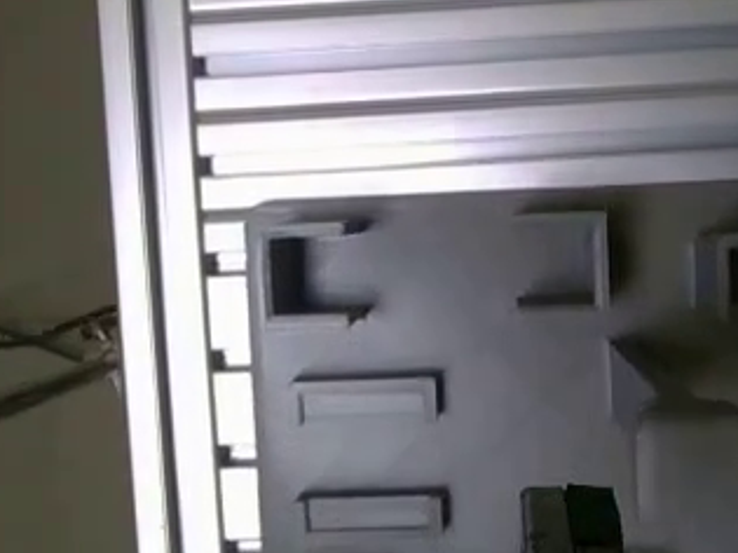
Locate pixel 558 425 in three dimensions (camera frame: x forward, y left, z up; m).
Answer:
(0.363, -0.076, -0.059)

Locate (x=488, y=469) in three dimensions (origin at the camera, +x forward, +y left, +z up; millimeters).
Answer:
(367, -48, -77)

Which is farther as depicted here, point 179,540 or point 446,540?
point 179,540

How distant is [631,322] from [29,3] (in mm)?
1047

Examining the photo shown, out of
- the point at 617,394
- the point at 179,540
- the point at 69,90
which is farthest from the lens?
the point at 69,90

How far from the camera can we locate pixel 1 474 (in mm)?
1237

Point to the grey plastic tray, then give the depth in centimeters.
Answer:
(448, 317), 36.7 centimeters

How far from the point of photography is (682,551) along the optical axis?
0.359m

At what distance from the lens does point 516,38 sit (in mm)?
363

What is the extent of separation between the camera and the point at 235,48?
0.381m

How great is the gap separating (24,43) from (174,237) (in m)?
0.921

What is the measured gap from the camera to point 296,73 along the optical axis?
0.377m

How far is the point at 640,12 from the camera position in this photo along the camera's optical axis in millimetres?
354

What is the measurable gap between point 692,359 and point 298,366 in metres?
0.156

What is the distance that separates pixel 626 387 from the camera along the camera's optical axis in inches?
12.22

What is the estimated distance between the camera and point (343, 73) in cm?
37.4

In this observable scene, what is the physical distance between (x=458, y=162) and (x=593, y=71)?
6.5 cm
